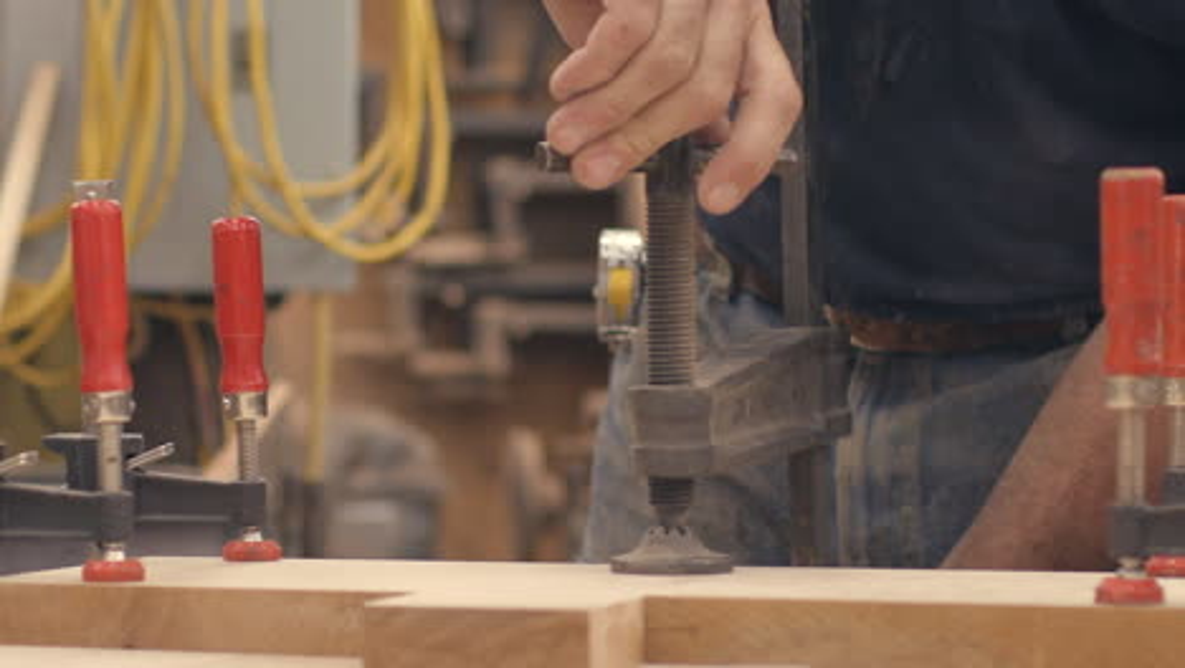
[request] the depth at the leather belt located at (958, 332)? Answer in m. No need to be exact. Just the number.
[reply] 2.2
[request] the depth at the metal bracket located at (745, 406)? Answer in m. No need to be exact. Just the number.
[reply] 1.7
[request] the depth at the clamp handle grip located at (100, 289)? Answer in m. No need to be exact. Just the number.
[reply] 1.7
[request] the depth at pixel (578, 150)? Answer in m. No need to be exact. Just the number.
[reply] 1.7
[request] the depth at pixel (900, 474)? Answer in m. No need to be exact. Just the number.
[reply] 2.2
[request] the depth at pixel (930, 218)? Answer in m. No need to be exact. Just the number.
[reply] 2.2
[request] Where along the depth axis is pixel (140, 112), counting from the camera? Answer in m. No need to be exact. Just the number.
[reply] 2.8
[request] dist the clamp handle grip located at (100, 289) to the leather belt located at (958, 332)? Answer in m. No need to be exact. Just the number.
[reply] 0.7
